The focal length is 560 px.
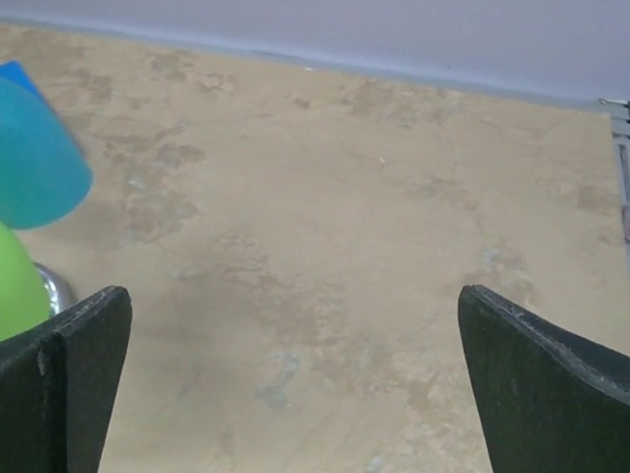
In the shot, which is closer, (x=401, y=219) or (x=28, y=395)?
(x=28, y=395)

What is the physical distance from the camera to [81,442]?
11.4 centimetres

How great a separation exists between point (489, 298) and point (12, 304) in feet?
1.017

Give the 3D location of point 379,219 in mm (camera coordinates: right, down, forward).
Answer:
(74, -19, 641)

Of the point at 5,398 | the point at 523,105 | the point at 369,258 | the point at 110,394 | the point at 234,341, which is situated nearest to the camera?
the point at 5,398

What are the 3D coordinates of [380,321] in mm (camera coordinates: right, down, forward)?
(67, 87, 575)

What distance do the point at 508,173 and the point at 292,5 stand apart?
0.357 metres

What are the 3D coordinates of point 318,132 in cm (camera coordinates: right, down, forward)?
(0.4, -13.2, 71.1)

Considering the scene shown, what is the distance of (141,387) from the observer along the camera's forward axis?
1.735 feet

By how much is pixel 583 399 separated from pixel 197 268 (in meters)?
0.541

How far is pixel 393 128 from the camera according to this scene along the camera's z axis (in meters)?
0.718

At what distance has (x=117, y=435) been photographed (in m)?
0.505

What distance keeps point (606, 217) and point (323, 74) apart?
401 millimetres

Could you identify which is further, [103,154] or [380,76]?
[380,76]

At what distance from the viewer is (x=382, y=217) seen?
25.30 inches

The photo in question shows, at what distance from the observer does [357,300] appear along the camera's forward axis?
1.922 ft

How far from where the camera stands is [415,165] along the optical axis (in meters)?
0.686

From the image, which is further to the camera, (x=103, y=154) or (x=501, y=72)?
(x=501, y=72)

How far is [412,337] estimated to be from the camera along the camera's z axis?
565 millimetres

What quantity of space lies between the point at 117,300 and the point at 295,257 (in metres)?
0.475

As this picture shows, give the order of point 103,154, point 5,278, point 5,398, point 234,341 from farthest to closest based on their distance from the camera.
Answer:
point 103,154 → point 234,341 → point 5,278 → point 5,398

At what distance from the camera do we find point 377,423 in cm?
51.9

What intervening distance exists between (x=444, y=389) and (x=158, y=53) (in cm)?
58.8
